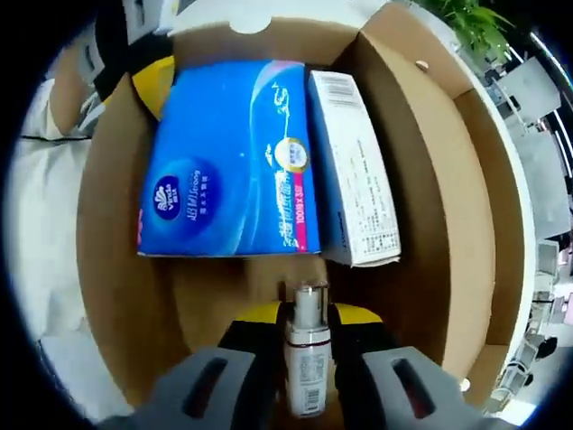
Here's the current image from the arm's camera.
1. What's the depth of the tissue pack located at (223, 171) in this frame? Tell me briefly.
It's about 81 mm away.
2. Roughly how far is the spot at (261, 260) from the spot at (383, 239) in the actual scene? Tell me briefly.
86 mm or so.
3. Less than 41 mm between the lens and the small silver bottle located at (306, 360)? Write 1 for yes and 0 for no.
0
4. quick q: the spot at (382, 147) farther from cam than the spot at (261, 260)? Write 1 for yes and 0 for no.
0
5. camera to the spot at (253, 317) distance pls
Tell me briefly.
The spot at (253, 317) sits about 83 mm away.
